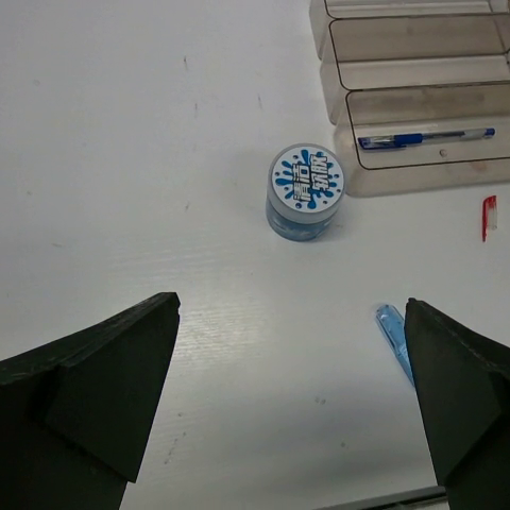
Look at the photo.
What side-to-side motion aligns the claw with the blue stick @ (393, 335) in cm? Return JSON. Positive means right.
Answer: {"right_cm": 8.3}
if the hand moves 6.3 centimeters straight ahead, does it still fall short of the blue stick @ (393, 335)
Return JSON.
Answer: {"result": true}
